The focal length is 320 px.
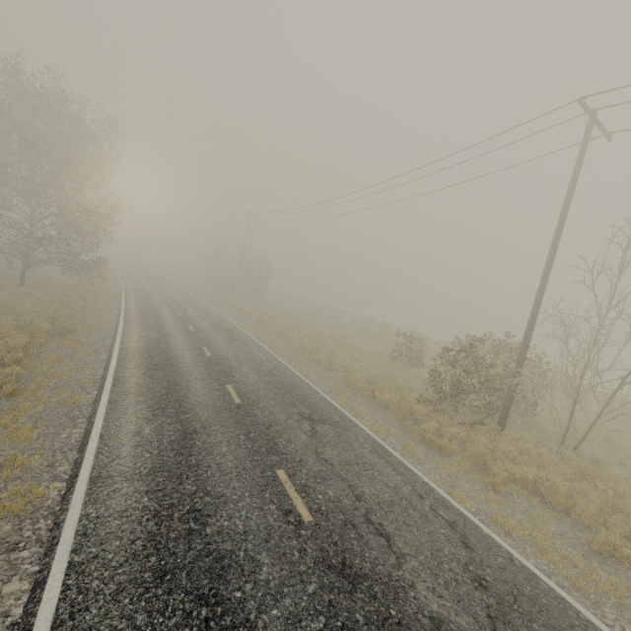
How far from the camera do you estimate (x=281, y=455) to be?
7539 mm

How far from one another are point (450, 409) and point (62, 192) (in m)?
26.0

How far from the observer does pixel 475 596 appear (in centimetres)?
483

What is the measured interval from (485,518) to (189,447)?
688cm

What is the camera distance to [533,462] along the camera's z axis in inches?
403

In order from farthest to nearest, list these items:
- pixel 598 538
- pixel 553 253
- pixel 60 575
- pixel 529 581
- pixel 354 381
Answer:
pixel 354 381 → pixel 553 253 → pixel 598 538 → pixel 529 581 → pixel 60 575

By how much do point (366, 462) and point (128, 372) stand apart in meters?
8.59

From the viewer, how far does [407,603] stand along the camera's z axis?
4.50 meters

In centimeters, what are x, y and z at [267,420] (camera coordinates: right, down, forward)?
(-139, 306, 920)

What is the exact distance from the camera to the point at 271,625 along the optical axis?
12.8ft

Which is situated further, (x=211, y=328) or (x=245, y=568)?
(x=211, y=328)

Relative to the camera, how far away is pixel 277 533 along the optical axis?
5.29 meters

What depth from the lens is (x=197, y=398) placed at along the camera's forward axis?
9.79 metres

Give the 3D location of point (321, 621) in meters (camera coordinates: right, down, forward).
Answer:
(0.08, 3.93, 4.05)

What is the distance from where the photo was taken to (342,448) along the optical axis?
8.51 m

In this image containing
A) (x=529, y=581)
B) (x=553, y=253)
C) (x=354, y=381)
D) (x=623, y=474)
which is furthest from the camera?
(x=354, y=381)

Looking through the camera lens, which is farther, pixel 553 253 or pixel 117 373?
pixel 553 253

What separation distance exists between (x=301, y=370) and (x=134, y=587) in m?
11.7

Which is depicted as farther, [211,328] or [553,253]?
[211,328]

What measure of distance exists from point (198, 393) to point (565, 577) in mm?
9712

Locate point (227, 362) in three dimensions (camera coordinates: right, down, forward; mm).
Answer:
(-3878, 2058, 13867)

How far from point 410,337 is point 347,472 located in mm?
14394
